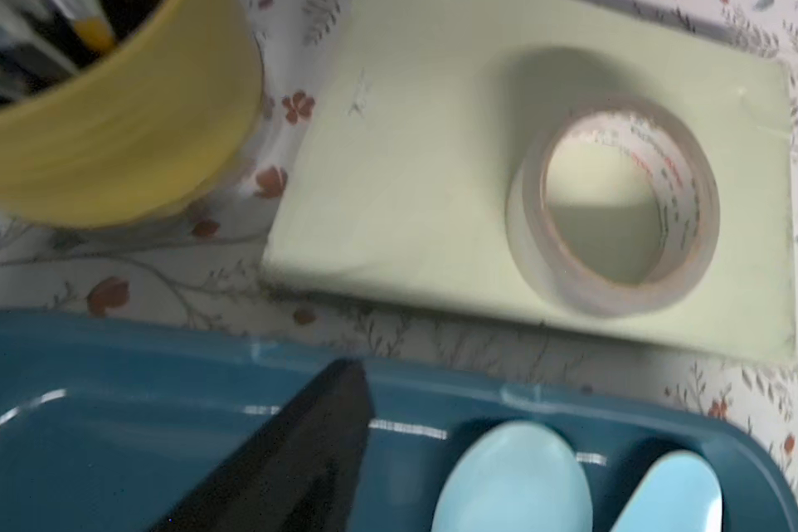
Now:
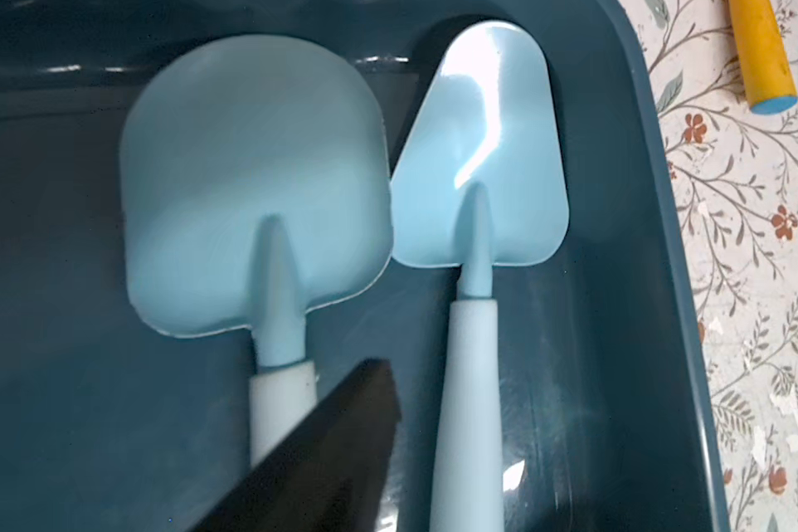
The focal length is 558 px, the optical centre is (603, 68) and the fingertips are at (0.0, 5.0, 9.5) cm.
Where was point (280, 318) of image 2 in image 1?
out of view
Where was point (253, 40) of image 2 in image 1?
[528, 428]
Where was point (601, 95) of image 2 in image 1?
out of view
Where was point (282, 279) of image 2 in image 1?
out of view
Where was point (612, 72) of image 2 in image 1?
out of view
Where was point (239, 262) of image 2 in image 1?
out of view
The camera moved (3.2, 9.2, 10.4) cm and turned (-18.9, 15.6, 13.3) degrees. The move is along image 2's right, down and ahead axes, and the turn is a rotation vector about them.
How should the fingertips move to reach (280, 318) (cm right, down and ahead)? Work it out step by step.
Match in image 1: out of view, so can't triangulate
Depth ≈ 17.8 cm
Right of the camera ≈ -10.3 cm
Down from the camera ≈ 7.5 cm
From the fingertips = (right, down, depth) - fingertips = (-10.3, 7.5, 17.8) - (0.0, 5.0, 9.5) = (-10.3, 2.5, 8.3) cm
Between the fingers? no
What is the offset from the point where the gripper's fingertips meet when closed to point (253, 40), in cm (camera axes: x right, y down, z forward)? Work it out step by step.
Match in image 1: (528, 428)
Lens distortion: small, but non-square pixels can throw off triangulation
Depth ≈ 19.0 cm
Right of the camera = (x - centre x) × depth / focal length = (253 - 603) × 19.0 / 558 = -11.9 cm
Down from the camera = (y - centre y) × depth / focal length = (40 - 68) × 19.0 / 558 = -1.0 cm
From the fingertips = (right, down, depth) - fingertips = (-11.9, -1.0, 19.0) - (0.0, 5.0, 9.5) = (-11.9, -6.0, 9.5) cm
Between the fingers? no
